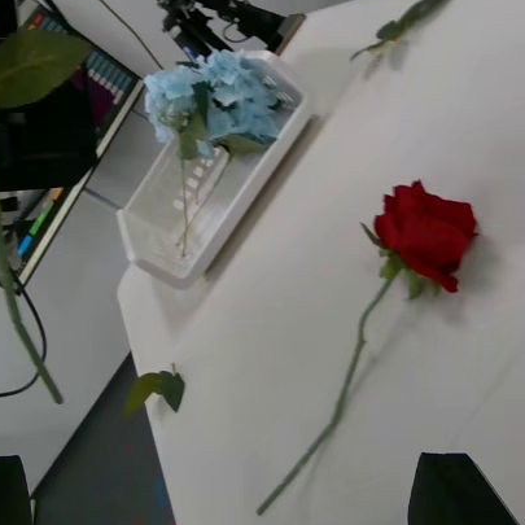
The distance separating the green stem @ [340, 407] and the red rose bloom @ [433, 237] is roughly 16 cm.
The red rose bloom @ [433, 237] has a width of 7 cm.
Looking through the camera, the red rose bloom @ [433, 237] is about 39 cm away.
